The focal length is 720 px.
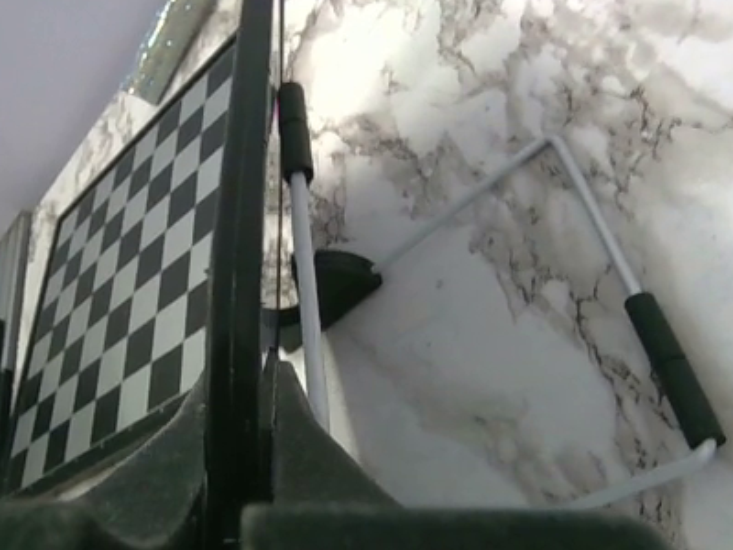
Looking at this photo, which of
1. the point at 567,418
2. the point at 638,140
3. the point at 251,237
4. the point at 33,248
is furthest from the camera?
the point at 33,248

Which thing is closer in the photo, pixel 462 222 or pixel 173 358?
pixel 462 222

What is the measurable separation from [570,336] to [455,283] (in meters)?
0.064

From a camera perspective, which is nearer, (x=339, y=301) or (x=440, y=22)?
(x=339, y=301)

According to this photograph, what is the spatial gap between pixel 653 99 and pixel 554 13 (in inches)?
3.21

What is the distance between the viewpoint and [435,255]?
0.333 m

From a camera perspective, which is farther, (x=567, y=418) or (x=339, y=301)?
(x=339, y=301)

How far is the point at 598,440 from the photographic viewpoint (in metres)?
0.246

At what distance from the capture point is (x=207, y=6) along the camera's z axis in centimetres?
68.0

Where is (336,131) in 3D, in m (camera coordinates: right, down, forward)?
(-0.019, -0.087, 0.437)

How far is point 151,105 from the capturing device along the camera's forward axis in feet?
2.260

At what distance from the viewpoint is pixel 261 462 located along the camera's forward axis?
0.290ft

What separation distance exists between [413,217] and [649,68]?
0.120m

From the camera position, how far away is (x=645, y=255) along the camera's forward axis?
0.858ft

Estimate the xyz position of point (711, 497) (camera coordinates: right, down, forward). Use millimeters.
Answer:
(98, 64, 216)

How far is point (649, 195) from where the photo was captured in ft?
0.886

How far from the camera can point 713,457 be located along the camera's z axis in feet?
0.723

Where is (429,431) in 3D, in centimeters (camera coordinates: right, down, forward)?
(2.5, 6.4, 29.7)

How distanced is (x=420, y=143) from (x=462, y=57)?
5.0 centimetres

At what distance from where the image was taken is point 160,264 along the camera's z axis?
49.1 centimetres

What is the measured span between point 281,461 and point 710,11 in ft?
0.878

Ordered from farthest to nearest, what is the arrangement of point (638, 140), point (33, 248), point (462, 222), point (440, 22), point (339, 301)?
1. point (33, 248)
2. point (440, 22)
3. point (339, 301)
4. point (462, 222)
5. point (638, 140)

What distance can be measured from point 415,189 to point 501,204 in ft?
0.190
